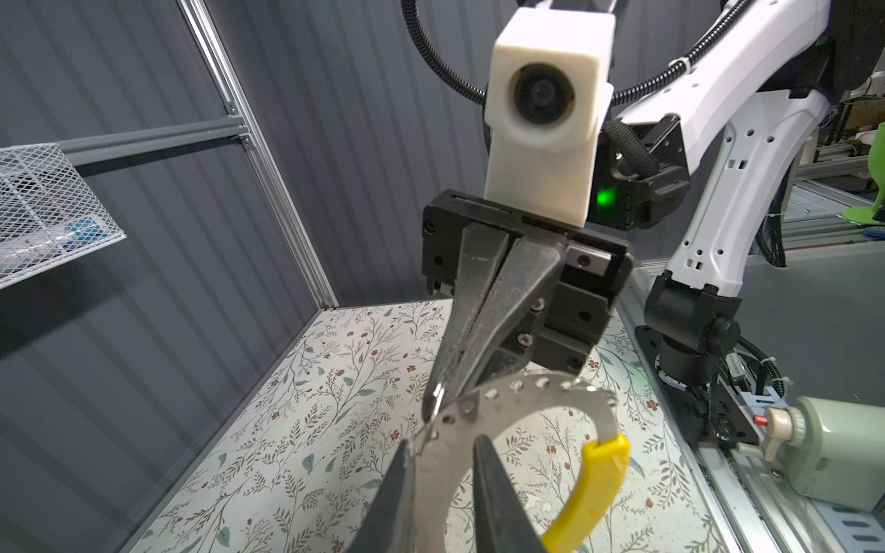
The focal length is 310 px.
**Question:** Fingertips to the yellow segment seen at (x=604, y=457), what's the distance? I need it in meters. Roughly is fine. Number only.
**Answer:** 0.05

